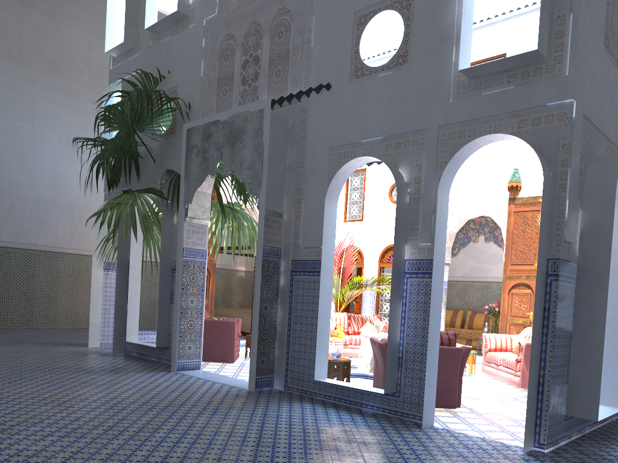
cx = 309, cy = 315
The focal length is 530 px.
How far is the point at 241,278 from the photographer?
12.1 meters

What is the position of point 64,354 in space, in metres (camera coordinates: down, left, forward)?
(0.45, 2.72, 5.90)

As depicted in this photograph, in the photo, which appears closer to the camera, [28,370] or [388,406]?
[388,406]

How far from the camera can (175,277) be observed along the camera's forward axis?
5656mm

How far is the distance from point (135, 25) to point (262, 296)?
416cm

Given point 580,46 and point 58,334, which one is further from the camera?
point 58,334

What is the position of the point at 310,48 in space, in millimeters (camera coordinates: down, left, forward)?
(-2190, -12, 4342)

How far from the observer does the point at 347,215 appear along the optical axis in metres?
10.2

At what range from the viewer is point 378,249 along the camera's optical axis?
949 centimetres

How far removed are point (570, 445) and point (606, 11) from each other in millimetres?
2700

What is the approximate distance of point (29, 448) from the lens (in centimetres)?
253

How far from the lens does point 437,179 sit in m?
3.52

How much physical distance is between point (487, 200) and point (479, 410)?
4.54m

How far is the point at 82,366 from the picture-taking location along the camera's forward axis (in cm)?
512

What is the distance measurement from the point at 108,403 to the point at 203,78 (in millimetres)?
3495

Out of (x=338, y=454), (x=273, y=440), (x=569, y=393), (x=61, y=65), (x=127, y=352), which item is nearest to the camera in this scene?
(x=338, y=454)

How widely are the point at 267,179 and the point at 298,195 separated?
28cm

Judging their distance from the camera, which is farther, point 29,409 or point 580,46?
point 29,409

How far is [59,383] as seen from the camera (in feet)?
13.8

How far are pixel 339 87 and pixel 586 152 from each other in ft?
6.17

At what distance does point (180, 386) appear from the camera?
438 centimetres

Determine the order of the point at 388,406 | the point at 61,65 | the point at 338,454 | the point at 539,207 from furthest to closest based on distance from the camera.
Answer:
1. the point at 61,65
2. the point at 539,207
3. the point at 388,406
4. the point at 338,454

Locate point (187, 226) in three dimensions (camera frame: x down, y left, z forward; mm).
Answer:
(-850, 1174, 5103)
